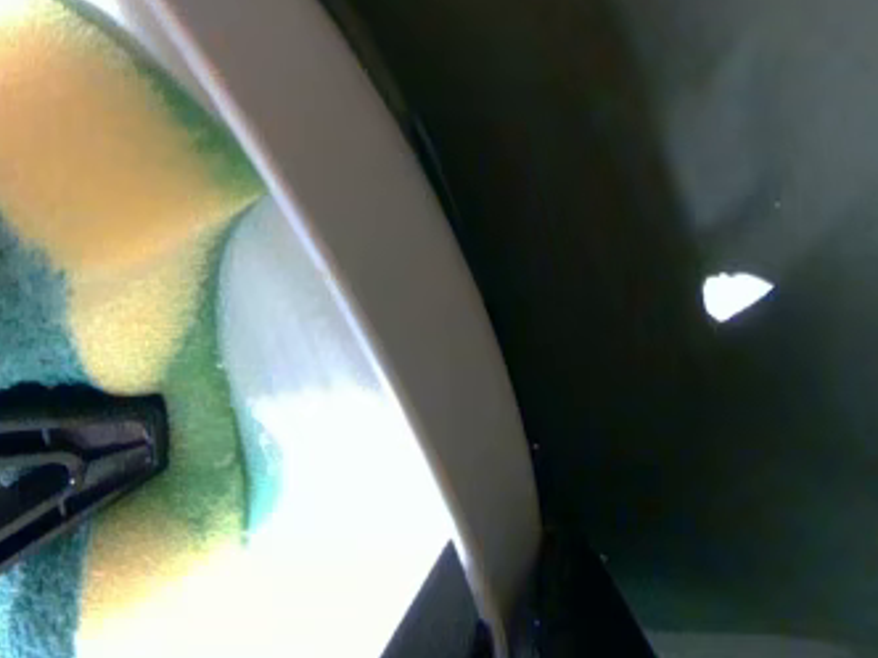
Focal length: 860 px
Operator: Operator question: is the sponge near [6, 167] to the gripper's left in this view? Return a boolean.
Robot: true
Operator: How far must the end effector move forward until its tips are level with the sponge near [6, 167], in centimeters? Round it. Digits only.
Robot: 2
